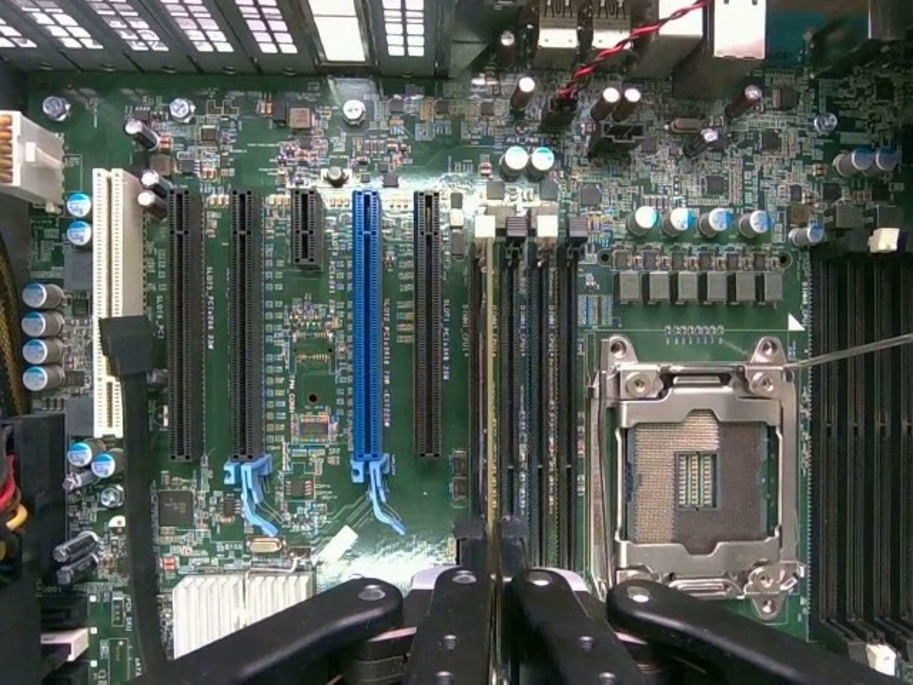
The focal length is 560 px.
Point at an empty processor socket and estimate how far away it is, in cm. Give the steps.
Position in the image: (699, 457)
Opposite edges: (611, 476), (798, 478)
Apparent size = √((798 − 611)² + (478 − 476)²) = 187 px
True size ≈ 7.0 cm
Depth = focal length × true size / apparent size = 560 × 7.0 / 187 = 21.0 cm
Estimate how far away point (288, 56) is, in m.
0.18
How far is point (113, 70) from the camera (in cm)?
19.0
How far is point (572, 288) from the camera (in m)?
0.20
